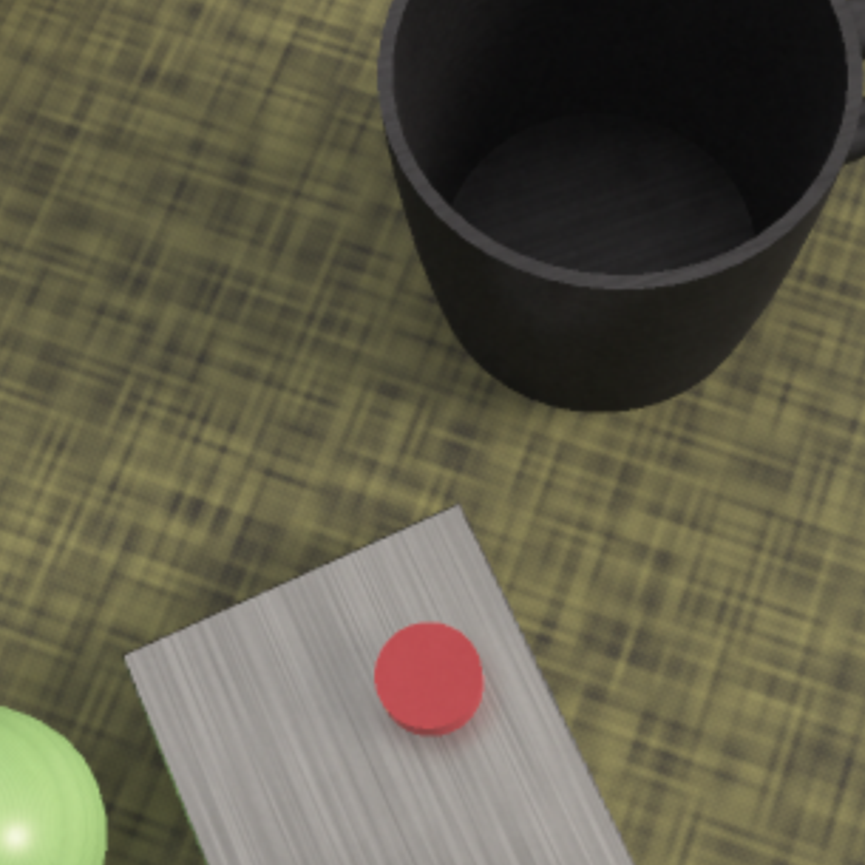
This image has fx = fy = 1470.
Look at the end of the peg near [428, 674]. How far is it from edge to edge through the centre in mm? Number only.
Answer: 17
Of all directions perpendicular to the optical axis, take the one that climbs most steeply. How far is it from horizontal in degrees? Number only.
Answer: 20
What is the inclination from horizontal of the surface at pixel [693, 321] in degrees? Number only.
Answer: 87
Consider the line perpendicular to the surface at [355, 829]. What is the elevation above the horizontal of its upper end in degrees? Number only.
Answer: 90
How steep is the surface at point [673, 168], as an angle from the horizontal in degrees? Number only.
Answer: 0
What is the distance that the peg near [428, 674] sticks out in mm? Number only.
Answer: 9
